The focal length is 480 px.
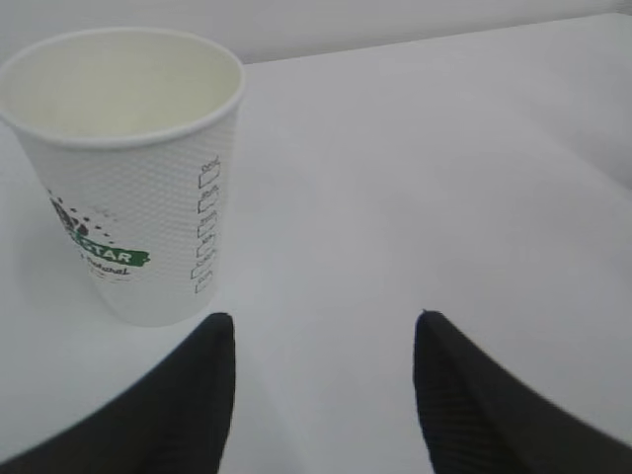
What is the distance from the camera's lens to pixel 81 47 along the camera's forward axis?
0.195 meters

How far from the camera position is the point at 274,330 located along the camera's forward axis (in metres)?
0.236

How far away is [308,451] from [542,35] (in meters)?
0.559

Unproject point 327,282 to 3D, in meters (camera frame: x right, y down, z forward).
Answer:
(0.006, 0.033, 0.262)

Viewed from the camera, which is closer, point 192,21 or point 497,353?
point 497,353

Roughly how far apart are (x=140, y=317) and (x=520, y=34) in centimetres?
53.6

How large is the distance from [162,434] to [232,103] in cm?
12.3

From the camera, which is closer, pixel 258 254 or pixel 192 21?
pixel 258 254

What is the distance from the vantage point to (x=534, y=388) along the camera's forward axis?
0.227m

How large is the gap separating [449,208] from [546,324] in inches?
3.70

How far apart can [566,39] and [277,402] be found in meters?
0.554

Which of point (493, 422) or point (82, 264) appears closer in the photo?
point (493, 422)

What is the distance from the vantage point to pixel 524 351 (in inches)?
9.51

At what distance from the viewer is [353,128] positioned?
0.380 m

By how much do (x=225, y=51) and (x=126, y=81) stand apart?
48 mm

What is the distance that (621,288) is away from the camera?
28.0 centimetres

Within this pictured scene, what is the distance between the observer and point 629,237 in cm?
31.6

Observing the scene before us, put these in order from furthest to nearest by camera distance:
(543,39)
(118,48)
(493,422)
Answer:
(543,39)
(118,48)
(493,422)

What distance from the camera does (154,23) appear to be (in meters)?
0.398

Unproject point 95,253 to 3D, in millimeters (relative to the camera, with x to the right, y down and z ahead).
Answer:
(-86, 13, 191)

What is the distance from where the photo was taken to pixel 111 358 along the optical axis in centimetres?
21.7

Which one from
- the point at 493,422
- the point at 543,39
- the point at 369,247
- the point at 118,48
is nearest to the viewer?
the point at 493,422

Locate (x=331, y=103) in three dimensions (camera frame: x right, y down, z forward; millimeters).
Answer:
(13, -98, 406)
